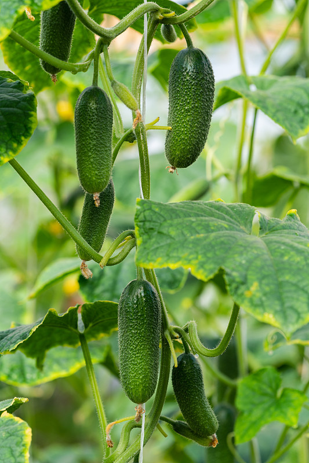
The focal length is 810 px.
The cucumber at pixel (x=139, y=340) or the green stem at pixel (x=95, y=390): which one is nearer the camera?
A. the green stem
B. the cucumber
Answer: B
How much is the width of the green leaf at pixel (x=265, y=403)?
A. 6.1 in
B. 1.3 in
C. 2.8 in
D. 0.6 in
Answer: C
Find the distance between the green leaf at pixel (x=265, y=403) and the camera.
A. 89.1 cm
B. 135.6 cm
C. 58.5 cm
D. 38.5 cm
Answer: A
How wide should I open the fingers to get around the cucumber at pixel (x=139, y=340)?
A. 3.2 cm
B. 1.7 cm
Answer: A
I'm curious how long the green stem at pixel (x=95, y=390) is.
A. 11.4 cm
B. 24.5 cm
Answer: A
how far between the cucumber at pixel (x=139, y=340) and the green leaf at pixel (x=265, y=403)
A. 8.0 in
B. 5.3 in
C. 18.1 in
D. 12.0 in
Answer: D
